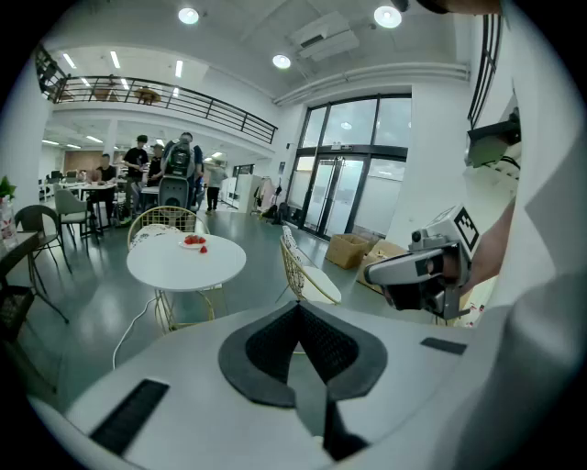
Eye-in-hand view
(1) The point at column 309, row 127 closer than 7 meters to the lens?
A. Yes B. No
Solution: A
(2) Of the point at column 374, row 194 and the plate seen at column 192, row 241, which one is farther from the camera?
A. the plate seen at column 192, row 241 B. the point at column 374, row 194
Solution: B
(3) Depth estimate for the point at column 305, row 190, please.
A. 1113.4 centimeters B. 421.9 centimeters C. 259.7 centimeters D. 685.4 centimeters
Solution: B
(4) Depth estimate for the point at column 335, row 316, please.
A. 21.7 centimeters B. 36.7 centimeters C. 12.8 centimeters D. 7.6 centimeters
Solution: D
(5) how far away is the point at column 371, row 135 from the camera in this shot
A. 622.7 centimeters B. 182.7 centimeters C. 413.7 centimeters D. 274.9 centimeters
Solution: D
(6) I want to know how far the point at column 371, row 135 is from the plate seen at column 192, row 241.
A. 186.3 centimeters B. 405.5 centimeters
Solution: B
